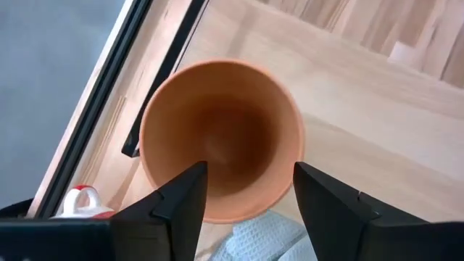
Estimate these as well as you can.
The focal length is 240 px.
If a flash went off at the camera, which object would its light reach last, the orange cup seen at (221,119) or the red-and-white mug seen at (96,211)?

the red-and-white mug

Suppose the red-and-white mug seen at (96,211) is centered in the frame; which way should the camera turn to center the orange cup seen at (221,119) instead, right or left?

right

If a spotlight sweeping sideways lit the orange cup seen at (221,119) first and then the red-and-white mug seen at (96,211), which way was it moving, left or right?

left

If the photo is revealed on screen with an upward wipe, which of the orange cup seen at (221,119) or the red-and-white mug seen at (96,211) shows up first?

the red-and-white mug

